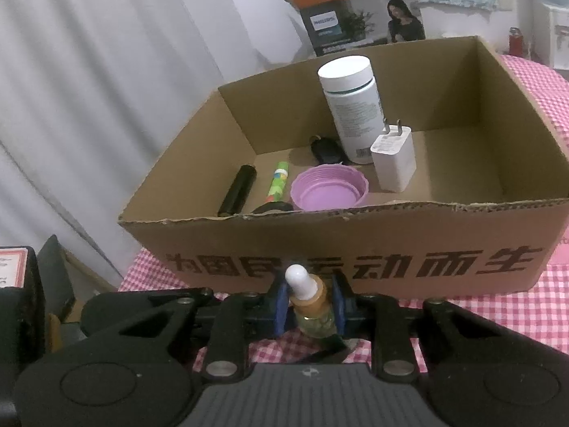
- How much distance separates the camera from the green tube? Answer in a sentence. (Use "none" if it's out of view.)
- Looking through the camera, the green tube is about 311 millimetres away.
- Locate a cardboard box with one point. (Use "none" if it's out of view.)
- [354, 261]
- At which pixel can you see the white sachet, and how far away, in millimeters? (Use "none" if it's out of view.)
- none
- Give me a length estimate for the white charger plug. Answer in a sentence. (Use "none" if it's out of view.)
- At full length, the white charger plug measures close to 60 millimetres.
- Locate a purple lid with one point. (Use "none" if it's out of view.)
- [329, 196]
